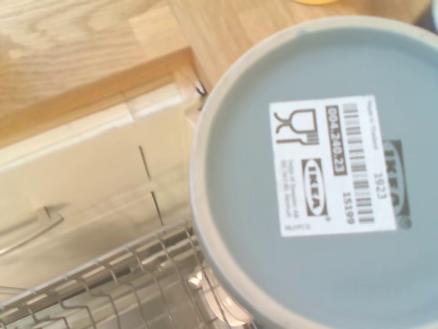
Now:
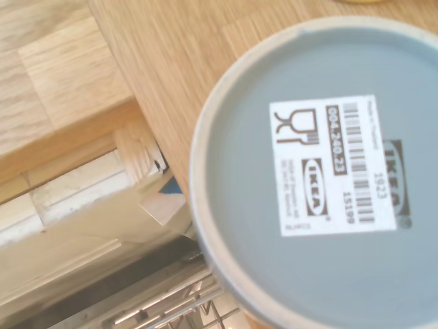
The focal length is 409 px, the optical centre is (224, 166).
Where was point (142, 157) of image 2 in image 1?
[189, 87]
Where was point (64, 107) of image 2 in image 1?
[153, 49]
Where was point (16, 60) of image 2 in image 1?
[127, 24]
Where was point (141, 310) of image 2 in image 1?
[159, 257]
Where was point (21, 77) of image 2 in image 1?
[130, 33]
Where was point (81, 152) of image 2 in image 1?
[155, 81]
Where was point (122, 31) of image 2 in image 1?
[184, 12]
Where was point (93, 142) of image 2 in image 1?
[162, 76]
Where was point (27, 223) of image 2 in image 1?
[124, 118]
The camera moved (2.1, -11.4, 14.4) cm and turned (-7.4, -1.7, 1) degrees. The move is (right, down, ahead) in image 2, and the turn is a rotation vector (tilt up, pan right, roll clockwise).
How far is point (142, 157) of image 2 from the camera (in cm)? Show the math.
Match in image 1: (189, 87)
Lens distortion: small
Corrected for the turn = (189, 87) rotated by (7.4, 1.7, -1) degrees = (198, 31)
Shift in y = 31 - 157 = -126 px
Pixels from centre = 31 - 166 = -135 px
Depth = (focal length × move down - pixels from centre × move ahead) / shift = (409 × (-11.4) - (-135) × 14.4) / (-126) = (-4662.6 - (-1944)) / (-126) = -2718.6 / (-126) = 21.6 cm
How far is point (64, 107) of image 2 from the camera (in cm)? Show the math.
Match in image 1: (153, 49)
Lens distortion: small
Corrected for the turn = (153, 49) rotated by (7.4, 1.7, -1) degrees = (160, -9)
Shift in y = -9 - 107 = -116 px
Pixels from centre = -9 - 166 = -175 px
Depth = (focal length × move down - pixels from centre × move ahead) / shift = (409 × (-11.4) - (-175) × 14.4) / (-116) = (-4662.6 - (-2520)) / (-116) = -2142.6 / (-116) = 18.5 cm
